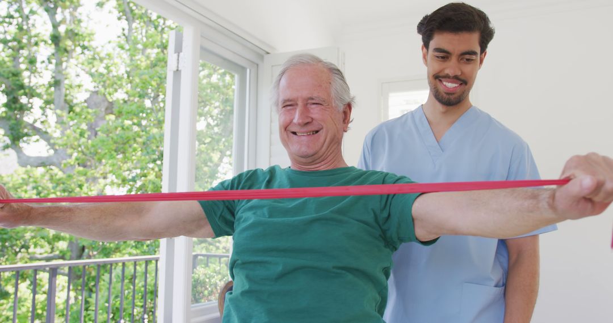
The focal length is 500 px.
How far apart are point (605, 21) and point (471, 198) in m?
3.70

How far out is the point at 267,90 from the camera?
354 centimetres

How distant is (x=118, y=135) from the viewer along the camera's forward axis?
27.3 feet

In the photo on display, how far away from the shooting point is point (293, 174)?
133 centimetres

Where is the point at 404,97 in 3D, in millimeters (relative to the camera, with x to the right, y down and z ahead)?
(855, -562, 4402)

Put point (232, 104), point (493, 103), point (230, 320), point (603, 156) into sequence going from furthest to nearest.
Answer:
1. point (493, 103)
2. point (232, 104)
3. point (230, 320)
4. point (603, 156)

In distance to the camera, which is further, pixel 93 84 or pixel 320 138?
pixel 93 84

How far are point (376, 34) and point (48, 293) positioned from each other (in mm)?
3369

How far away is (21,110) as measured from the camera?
24.9ft

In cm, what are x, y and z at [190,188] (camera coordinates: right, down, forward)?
(-64, 15, 279)

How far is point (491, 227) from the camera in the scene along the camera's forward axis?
878 millimetres

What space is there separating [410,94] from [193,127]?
220 cm

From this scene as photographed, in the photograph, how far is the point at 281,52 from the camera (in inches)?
138

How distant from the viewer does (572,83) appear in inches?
153

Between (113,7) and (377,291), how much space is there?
8.53m

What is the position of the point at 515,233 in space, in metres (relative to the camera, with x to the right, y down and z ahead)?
(0.36, 0.12, 0.86)

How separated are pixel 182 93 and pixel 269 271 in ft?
6.42

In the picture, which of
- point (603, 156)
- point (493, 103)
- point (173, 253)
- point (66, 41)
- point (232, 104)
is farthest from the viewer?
point (66, 41)

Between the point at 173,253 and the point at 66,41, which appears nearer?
the point at 173,253

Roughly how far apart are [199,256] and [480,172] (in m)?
2.09

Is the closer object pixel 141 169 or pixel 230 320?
pixel 230 320

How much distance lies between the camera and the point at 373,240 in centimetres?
114

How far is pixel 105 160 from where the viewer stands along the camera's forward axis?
831 centimetres
